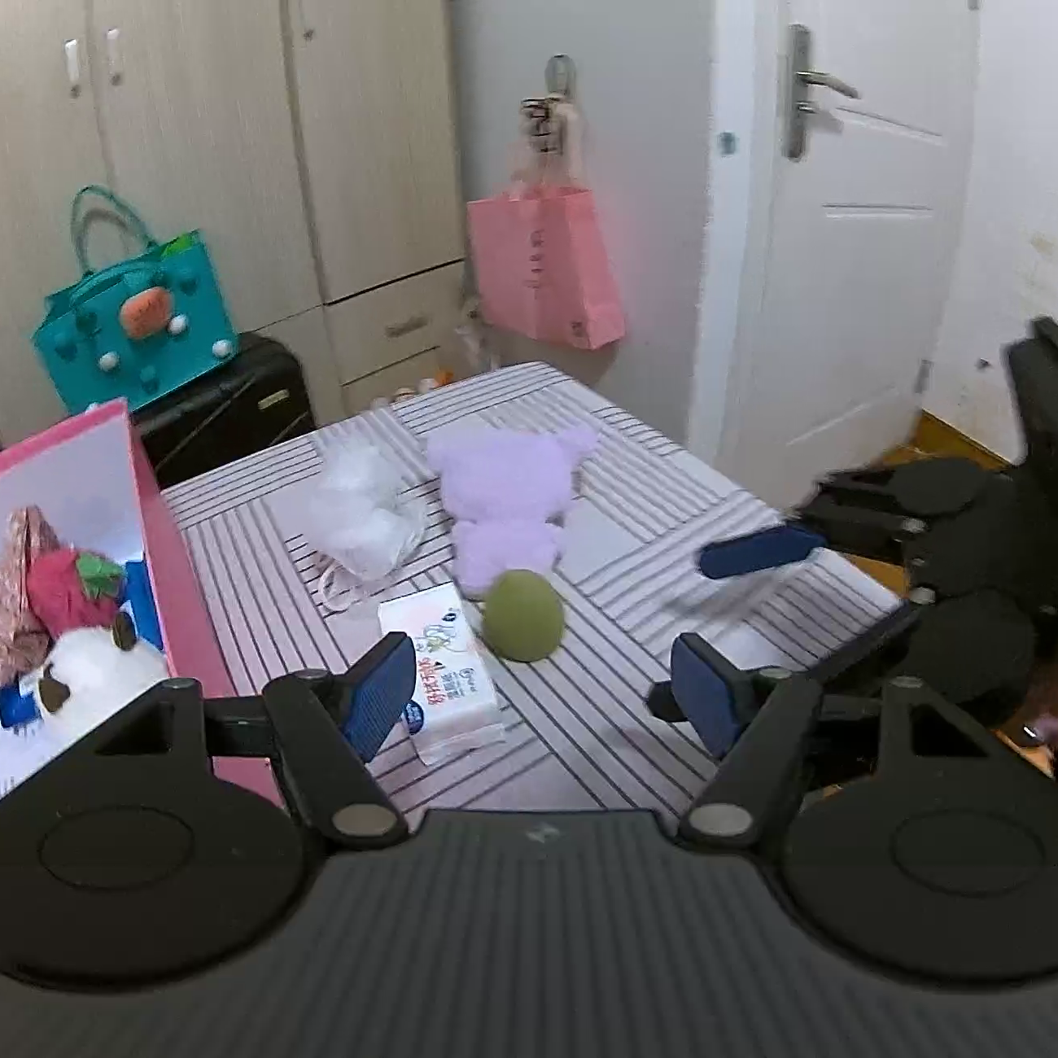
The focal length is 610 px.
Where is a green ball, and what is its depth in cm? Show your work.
Pixel: (524, 615)
Edges: (523, 570), (523, 662)
Span in pixels = 662 - 570 = 92 px
Real span: about 4.5 cm
Depth = focal length * real span / span in pixels = 610 * 4.5 / 92 = 29.8 cm
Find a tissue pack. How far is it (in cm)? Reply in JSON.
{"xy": [443, 660], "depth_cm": 27.1}
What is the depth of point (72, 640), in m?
0.204
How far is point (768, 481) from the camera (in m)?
1.229
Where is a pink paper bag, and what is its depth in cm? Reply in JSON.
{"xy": [540, 261], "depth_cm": 99.4}
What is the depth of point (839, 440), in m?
1.318
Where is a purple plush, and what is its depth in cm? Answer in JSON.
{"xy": [504, 505], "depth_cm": 33.3}
